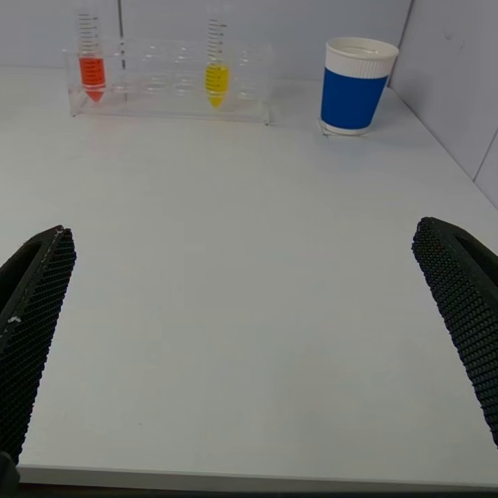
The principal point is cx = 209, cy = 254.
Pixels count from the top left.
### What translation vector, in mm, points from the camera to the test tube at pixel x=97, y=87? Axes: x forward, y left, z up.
(524, 131, 195)

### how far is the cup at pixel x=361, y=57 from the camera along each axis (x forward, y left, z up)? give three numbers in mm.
(454, -154, 200)

